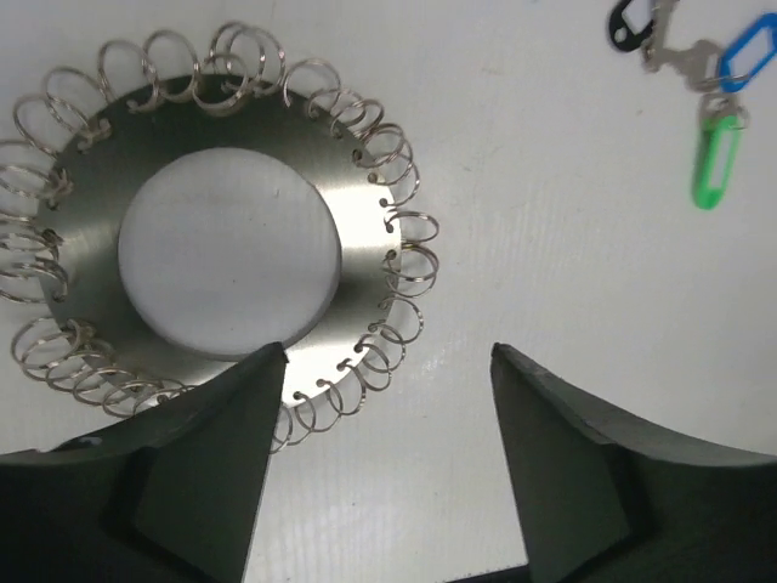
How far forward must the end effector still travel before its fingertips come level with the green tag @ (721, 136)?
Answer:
14.3 cm
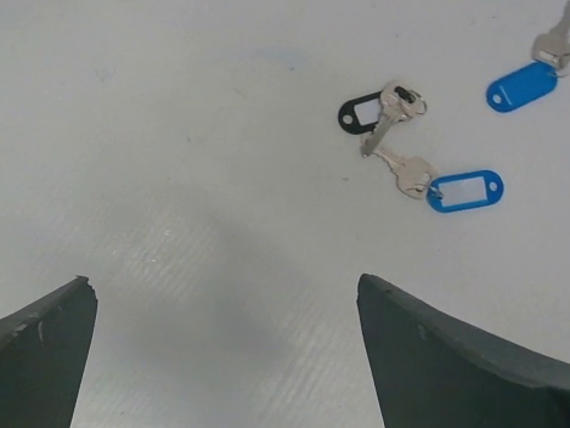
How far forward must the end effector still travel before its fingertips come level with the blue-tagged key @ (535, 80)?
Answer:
18.0 cm
